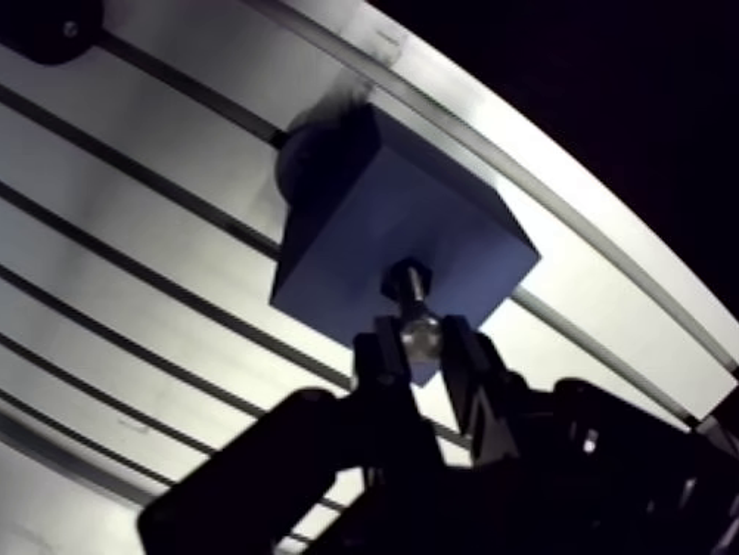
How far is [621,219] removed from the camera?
0.28 metres

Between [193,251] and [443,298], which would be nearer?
[443,298]

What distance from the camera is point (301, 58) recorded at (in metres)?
0.23

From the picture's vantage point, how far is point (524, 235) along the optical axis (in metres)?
0.21

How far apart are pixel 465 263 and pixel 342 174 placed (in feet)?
0.18

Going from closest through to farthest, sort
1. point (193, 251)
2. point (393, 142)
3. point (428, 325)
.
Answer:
point (428, 325) → point (393, 142) → point (193, 251)

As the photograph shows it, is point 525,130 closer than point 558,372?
Yes

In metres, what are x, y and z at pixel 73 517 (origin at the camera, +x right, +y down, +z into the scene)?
(-0.228, 0.189, 0.369)

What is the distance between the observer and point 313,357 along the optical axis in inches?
12.22

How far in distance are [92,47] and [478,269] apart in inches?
7.71

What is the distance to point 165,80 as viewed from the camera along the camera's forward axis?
237mm

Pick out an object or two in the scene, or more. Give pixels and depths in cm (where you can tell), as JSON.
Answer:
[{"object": "black fixture", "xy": [21, 22]}, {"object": "blue block", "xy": [363, 222], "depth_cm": 19.6}]

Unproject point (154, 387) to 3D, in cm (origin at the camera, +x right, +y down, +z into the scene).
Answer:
(-12.8, 6.6, 31.8)

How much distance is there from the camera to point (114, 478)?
0.36m

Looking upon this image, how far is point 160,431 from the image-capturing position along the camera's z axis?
0.34m

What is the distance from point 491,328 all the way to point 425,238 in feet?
0.40

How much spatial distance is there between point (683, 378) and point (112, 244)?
361 millimetres

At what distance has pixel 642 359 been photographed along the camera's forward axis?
0.32 meters
